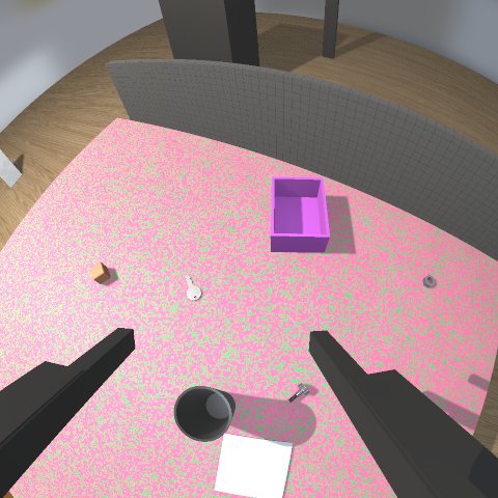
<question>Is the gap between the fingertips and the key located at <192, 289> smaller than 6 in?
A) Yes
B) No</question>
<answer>B</answer>
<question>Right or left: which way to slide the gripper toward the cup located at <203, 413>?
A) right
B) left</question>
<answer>B</answer>
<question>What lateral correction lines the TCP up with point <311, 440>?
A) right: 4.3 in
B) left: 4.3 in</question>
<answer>A</answer>
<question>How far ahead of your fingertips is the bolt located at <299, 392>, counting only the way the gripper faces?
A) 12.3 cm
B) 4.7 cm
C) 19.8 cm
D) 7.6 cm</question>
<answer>C</answer>
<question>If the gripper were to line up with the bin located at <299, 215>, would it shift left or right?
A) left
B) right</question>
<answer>B</answer>
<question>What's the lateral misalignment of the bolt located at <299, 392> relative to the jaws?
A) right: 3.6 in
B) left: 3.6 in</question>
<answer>A</answer>
